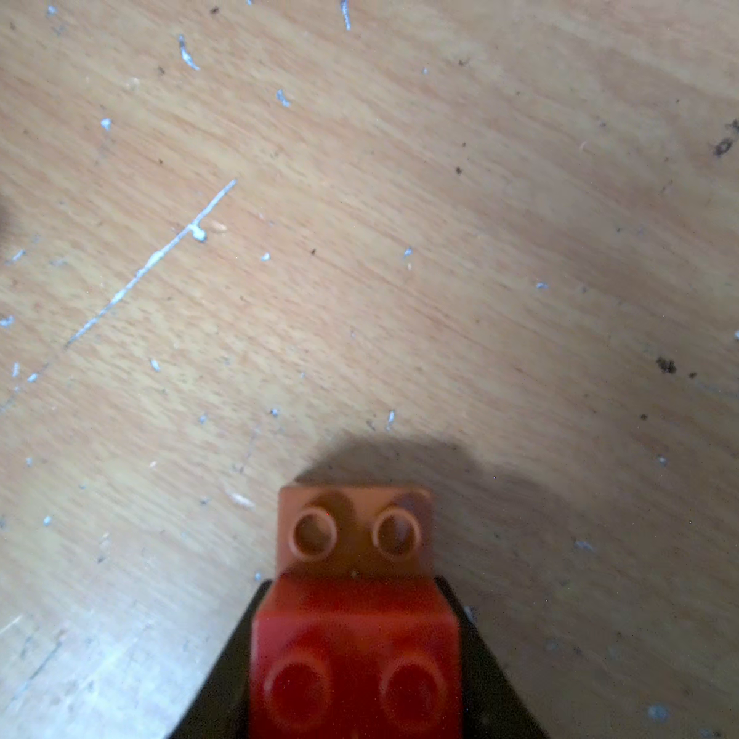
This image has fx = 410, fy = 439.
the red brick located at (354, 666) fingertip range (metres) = 0.031
